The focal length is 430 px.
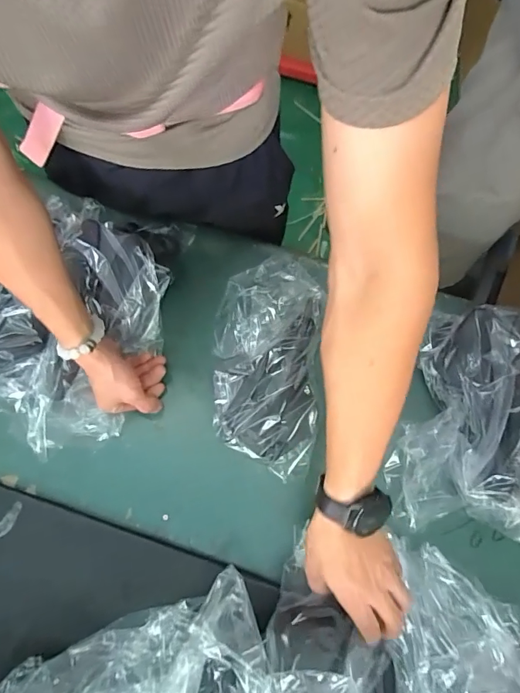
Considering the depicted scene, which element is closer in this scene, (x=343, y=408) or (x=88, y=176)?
(x=343, y=408)

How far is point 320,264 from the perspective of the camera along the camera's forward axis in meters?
0.658

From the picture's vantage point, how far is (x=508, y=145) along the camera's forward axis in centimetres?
59.9

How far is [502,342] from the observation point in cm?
53.7

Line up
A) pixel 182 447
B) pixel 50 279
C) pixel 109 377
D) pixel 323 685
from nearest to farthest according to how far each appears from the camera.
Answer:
pixel 323 685 < pixel 50 279 < pixel 109 377 < pixel 182 447

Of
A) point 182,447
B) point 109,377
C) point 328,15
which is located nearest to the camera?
point 328,15

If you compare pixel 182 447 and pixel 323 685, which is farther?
pixel 182 447

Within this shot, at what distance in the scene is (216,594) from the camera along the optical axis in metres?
0.448

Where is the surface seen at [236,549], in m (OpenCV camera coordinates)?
(-0.029, 0.255, 0.524)

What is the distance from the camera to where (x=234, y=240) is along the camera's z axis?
667 mm

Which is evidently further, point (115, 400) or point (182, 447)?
point (182, 447)

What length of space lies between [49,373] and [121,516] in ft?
0.668

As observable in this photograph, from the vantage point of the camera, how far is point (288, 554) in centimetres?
51.8

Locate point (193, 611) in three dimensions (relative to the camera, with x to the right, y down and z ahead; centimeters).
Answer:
(-7.8, 31.1, 48.7)

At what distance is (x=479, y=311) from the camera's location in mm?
554

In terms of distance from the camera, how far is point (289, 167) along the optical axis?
616mm

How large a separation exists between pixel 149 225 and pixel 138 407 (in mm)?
284

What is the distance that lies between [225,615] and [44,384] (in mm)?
350

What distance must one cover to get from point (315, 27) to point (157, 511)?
0.513m

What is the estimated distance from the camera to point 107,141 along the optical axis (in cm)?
52.8

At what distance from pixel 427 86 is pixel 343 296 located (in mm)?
141

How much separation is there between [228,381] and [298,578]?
258 mm

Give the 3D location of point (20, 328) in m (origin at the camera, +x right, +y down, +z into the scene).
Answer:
(-0.302, -0.022, 0.547)
